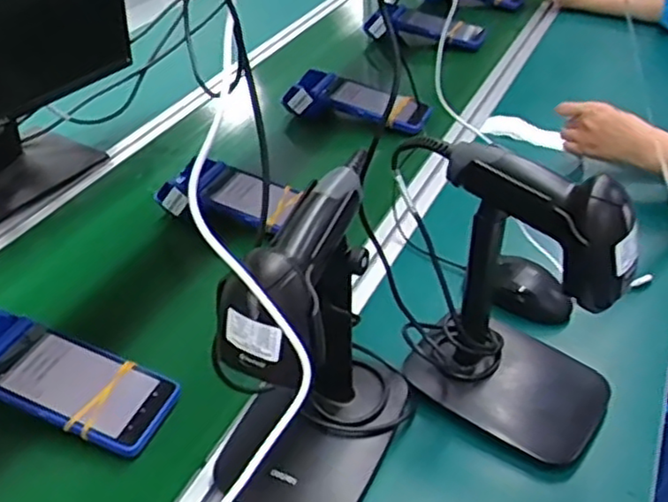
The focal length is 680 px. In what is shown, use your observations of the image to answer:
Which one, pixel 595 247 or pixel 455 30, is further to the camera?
pixel 455 30

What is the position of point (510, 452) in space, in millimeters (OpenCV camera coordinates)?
(148, 169, 569)

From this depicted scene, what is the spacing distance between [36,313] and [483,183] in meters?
0.779

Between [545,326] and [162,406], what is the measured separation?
0.379 m

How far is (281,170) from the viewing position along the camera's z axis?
1.156 meters

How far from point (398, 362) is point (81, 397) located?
290 mm

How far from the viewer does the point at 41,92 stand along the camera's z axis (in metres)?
1.051

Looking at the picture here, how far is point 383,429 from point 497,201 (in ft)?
0.695

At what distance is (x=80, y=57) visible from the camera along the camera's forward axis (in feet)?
3.393

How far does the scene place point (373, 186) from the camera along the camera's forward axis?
3.555ft

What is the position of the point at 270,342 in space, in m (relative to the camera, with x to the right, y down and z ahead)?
(-0.039, 0.056, 0.416)

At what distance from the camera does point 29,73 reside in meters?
1.034

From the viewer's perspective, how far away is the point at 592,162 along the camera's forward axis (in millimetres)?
879

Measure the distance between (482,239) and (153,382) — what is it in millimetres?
323

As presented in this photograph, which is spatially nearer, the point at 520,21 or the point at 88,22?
the point at 88,22

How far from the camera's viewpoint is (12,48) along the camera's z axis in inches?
39.72

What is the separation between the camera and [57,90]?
3.391ft

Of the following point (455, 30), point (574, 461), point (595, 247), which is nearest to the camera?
point (595, 247)

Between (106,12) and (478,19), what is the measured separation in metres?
0.748

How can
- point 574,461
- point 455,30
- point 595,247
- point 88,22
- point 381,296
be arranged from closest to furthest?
point 595,247, point 574,461, point 381,296, point 88,22, point 455,30

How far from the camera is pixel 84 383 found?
2.037ft

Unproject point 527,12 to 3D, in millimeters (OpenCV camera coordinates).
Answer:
(414, -511, 1455)

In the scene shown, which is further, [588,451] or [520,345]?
[520,345]
